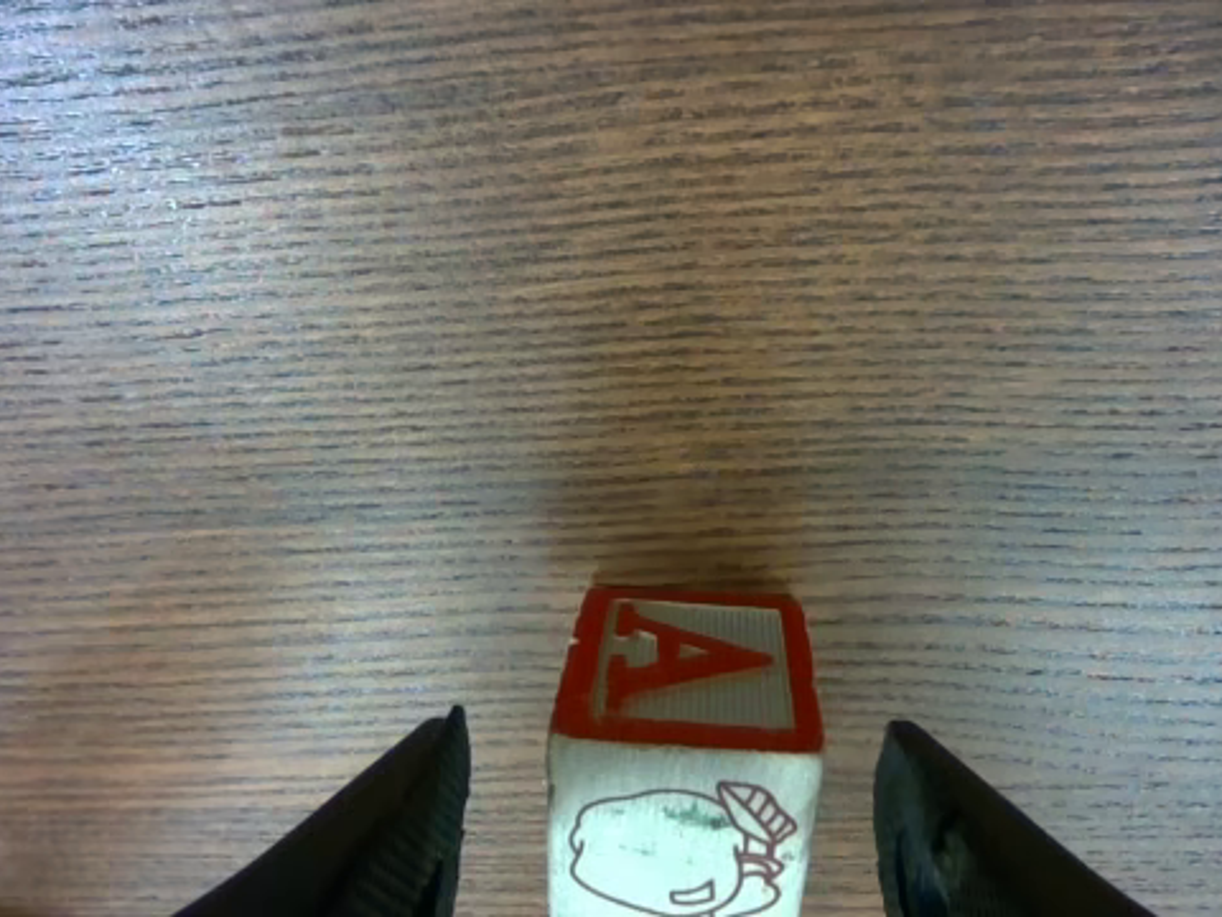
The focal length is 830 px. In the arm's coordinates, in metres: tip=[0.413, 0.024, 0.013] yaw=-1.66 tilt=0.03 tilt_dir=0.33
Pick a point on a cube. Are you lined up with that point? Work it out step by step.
Cube: pixel (688, 714)
Where the gripper would land: (670, 759)
Gap right in the image ≈ 0.002 m
Gap up in the image ≈ 0.010 m
Image right, in the arm's axes = (cos(yaw), sin(yaw)) = (cos(-1.66), sin(-1.66)) = (-0.089, -0.996)
Image up, in the arm's axes = (-sin(yaw), cos(yaw)) = (0.996, -0.089)
Move = gap right × image right + gap up × image up = 0.002 × (-0.089, -0.996) + 0.010 × (0.996, -0.089) = (0.010, -0.003) m
New position = tip + move = (0.413, 0.024) + (0.010, -0.003) = (0.423, 0.021) m
Length of the move = √(0.010² + (-0.003)²) = 0.010 m
Lined up (within 0.02 m)? 0.010 < 0.02, so yes
